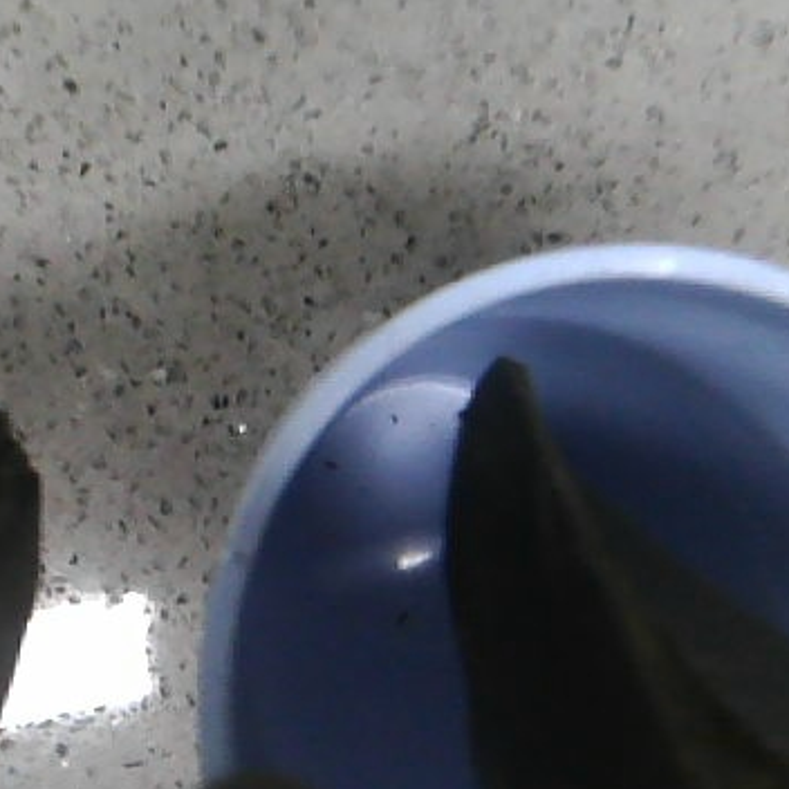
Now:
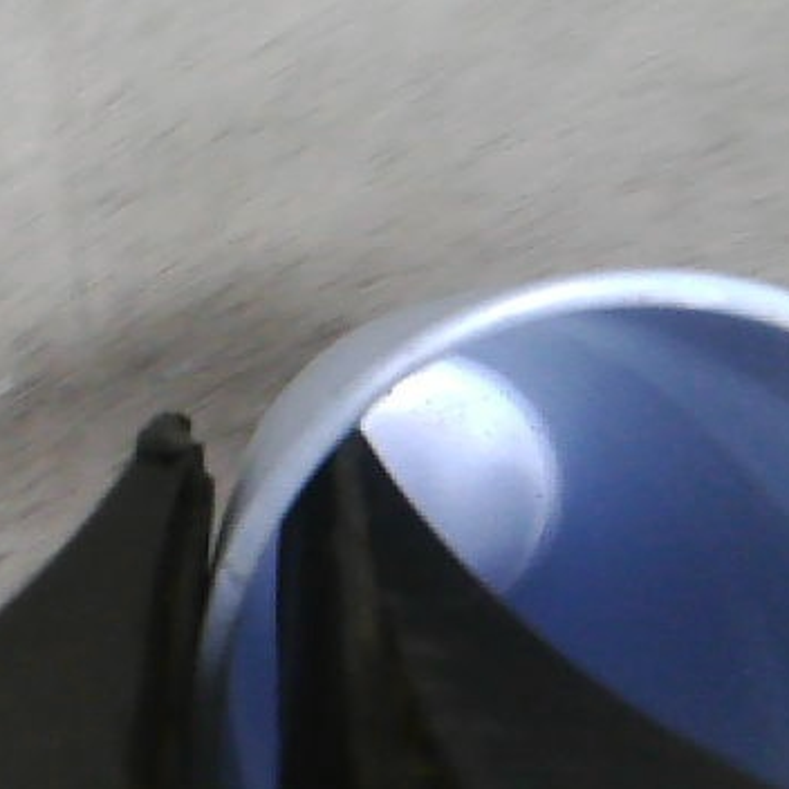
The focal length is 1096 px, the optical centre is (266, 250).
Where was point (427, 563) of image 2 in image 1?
on the gripper
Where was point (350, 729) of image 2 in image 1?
on the gripper
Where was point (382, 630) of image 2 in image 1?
on the gripper
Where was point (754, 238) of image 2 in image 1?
out of view
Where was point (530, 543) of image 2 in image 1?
out of view
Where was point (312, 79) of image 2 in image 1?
out of view
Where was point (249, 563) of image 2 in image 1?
moved
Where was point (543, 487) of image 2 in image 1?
out of view
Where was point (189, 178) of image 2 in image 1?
out of view
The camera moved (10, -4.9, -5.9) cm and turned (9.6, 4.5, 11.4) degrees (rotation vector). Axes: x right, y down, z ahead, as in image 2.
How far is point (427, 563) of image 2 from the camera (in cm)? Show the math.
Match in image 1: it moves with the camera, so can't triangulate
Estimated depth ≈ 8.8 cm
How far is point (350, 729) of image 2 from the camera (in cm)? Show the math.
Match in image 1: it moves with the camera, so can't triangulate
Estimated depth ≈ 7.5 cm
